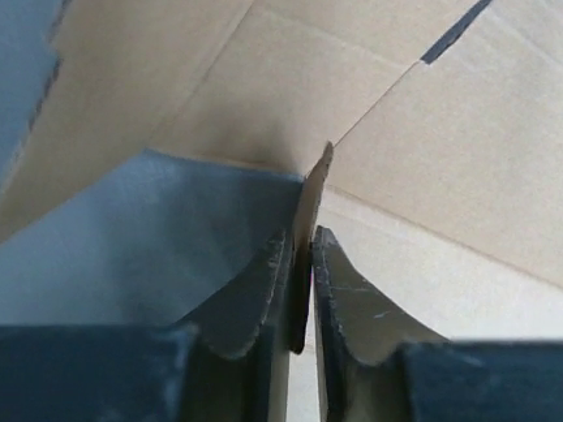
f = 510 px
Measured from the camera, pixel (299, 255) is 14.7 centimetres away.
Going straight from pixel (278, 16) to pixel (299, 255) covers 8.3 centimetres.
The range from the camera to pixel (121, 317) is 15.9 centimetres.
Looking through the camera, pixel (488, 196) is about 22.7 centimetres away.
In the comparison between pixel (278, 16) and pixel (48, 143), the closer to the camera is pixel (48, 143).
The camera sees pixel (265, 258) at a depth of 11.9 centimetres.
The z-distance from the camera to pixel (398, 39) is 19.1 centimetres.
